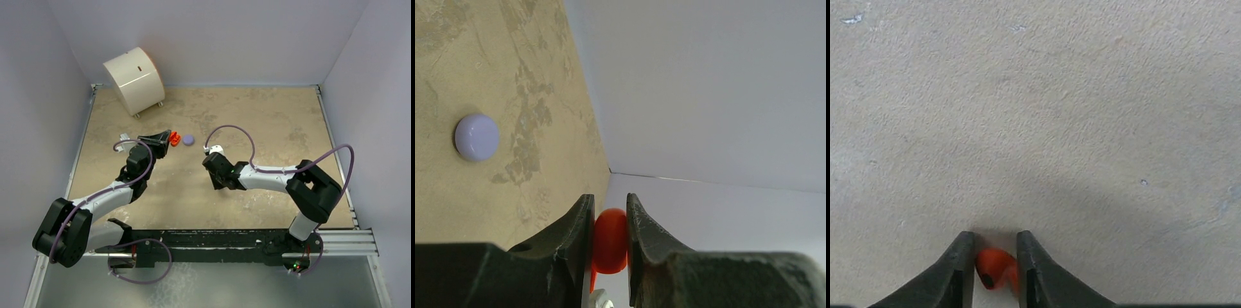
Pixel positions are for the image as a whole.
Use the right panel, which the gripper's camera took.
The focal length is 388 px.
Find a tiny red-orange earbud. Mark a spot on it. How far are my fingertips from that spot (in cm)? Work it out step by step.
Where the fingertips would meet: at (995, 239), depth ≈ 15.0 cm
Tiny red-orange earbud: at (996, 271), depth ≈ 15.1 cm
Ahead = object depth - fingertip depth = 15.1 - 15.0 = 0.1 cm
Right of the fingertips ≈ 0.0 cm
Down from the fingertips ≈ 1.3 cm
Straight-line distance = √(ahead² + right² + down²) = √(0.1² + 0.0² + 1.3²) = 1.3 cm
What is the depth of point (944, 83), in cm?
13.5
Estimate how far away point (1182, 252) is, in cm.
15.4
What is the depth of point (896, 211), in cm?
15.0
